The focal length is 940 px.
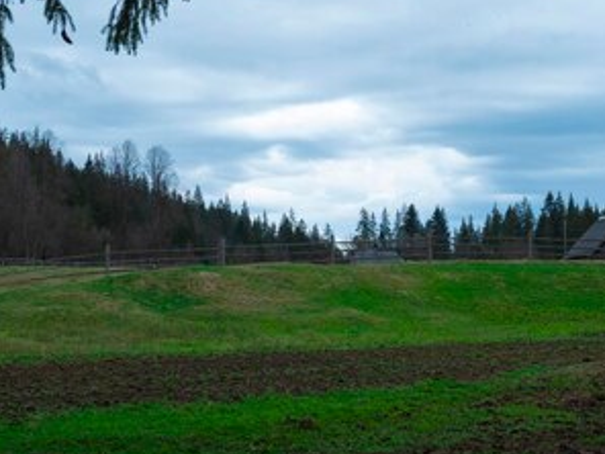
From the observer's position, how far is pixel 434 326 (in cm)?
3048

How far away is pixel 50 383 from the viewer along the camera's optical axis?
55.4 ft

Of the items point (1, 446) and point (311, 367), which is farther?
point (311, 367)

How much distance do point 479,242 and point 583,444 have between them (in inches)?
1520

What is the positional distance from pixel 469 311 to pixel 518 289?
4180 mm

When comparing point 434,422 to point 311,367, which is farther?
point 311,367

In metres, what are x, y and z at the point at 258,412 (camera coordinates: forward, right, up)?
(13.53, -0.62, -2.65)

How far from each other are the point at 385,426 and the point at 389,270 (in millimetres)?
26841

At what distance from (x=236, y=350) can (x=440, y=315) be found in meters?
11.5

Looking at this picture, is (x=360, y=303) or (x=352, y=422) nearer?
(x=352, y=422)

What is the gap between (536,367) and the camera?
18267 mm

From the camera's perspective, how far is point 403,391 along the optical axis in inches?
602

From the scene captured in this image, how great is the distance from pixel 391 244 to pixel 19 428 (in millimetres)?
33107

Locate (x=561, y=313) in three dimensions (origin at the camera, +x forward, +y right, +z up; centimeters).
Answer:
(3403, 947, -318)

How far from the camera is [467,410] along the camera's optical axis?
13357mm

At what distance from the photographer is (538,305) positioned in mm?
34931

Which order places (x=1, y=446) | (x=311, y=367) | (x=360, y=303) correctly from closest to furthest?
(x=1, y=446)
(x=311, y=367)
(x=360, y=303)

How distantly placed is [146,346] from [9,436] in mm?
12636

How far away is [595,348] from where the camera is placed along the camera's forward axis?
2184cm

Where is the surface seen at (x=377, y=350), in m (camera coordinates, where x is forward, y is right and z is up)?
(23.13, 1.85, -3.05)

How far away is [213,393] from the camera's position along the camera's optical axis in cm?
1536

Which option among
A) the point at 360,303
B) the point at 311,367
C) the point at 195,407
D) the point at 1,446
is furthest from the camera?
the point at 360,303

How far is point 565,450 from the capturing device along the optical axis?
1023 centimetres
